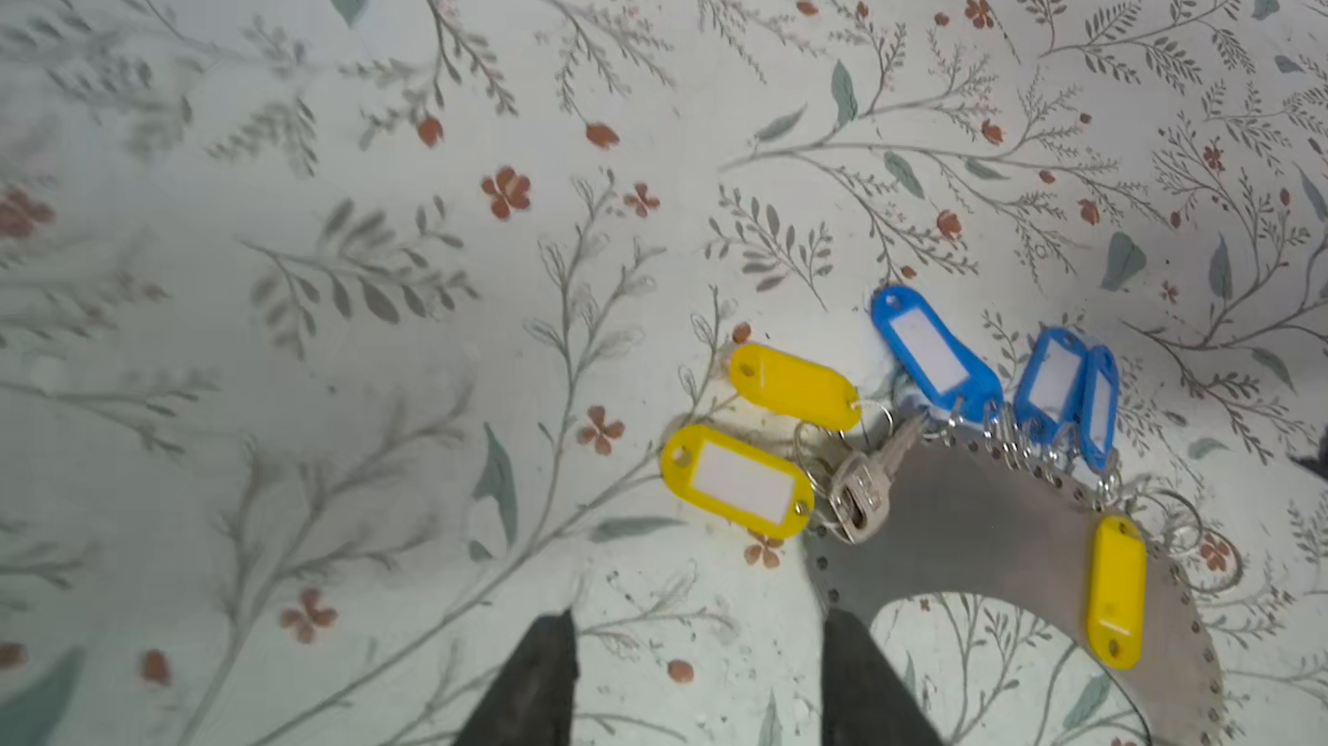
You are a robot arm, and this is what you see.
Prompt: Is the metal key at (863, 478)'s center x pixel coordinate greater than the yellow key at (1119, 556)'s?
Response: no

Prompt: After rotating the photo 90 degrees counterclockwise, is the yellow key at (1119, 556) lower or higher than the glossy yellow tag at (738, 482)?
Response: higher

